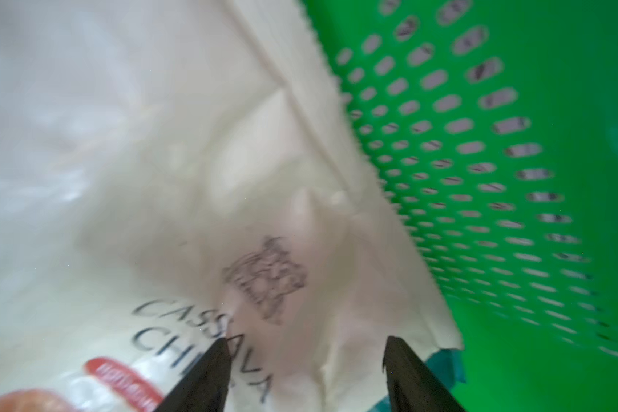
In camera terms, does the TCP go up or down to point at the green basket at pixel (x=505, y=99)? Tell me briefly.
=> Up, in the image.
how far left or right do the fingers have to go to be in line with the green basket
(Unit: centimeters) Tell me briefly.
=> 4.7 centimeters right.
